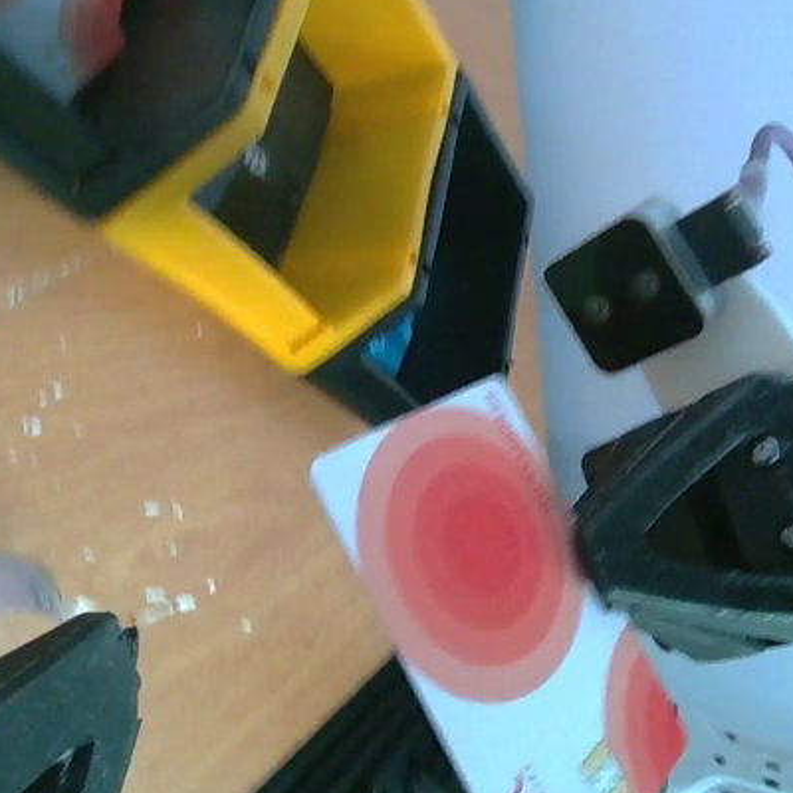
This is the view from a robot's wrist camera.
**Sideways adjustment for the tray at (371,175) (centimeters)?**
5.9 centimeters left

**How far does the arm still need to advance before the fingertips are even with the tray at (371,175) (centimeters)?**
32.3 centimeters

